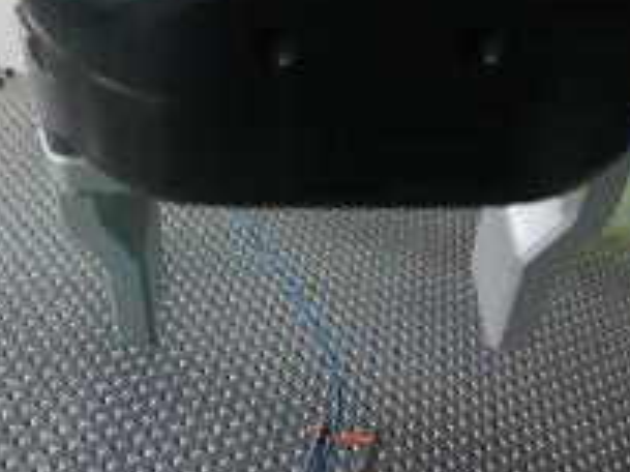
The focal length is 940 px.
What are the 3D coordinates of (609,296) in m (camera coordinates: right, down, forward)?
(0.288, 0.060, 0.947)

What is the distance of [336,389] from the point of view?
717mm

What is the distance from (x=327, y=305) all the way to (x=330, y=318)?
1.7 cm

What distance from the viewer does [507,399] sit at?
76.8cm

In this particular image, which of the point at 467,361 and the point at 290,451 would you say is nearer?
the point at 290,451

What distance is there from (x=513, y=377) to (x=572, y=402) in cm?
5.0

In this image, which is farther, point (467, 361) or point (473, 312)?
point (473, 312)

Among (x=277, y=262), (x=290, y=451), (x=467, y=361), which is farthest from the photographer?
(x=277, y=262)

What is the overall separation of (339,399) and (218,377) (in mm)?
93

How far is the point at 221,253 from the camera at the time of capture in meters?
0.85

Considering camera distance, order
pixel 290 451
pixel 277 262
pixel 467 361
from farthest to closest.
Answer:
1. pixel 277 262
2. pixel 467 361
3. pixel 290 451

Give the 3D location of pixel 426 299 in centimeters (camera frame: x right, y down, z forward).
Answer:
(10.2, 5.8, 86.6)

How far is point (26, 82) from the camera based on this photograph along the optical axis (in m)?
1.05

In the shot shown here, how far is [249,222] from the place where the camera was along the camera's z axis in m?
0.91

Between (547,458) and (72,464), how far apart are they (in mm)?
353

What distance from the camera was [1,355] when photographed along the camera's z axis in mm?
668

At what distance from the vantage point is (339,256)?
89.4 cm

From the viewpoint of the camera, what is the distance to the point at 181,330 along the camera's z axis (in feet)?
2.44

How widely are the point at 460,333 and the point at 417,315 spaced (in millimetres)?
41

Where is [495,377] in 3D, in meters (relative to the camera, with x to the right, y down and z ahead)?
(0.149, 0.117, 0.789)

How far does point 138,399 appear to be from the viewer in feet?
2.18

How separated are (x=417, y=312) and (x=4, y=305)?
355mm
